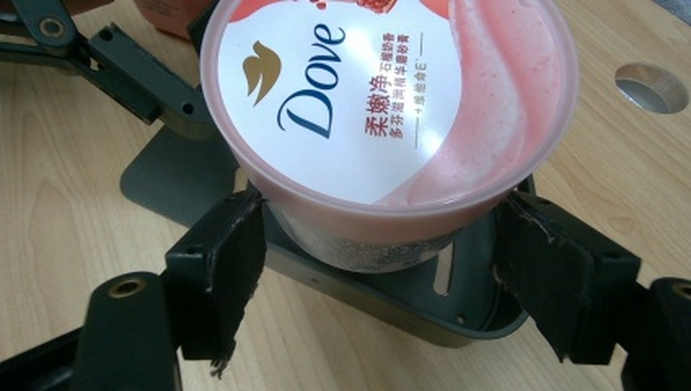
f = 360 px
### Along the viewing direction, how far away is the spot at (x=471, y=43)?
0.078 m

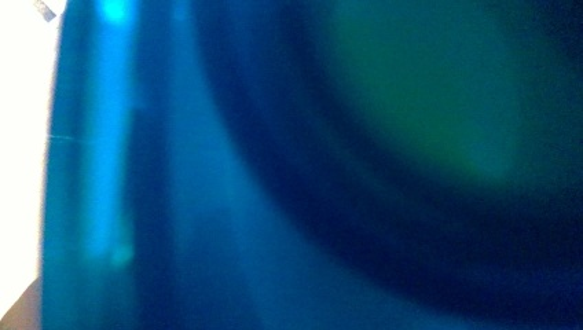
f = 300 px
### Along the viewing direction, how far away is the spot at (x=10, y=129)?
0.212 m

